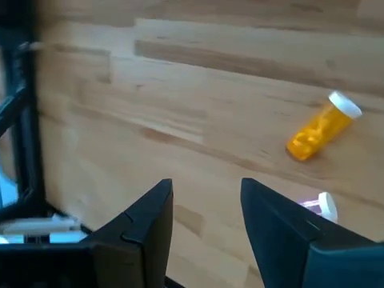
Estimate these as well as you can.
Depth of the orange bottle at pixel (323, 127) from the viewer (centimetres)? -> 22.6 cm
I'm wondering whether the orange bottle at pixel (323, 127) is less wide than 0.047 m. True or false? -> True
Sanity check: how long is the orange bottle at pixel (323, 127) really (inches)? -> 2.7 in
